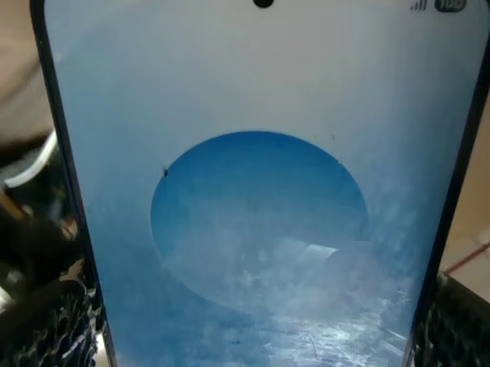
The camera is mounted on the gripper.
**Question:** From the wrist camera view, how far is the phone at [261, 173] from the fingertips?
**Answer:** 3.4cm

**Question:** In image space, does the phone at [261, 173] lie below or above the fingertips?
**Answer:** above

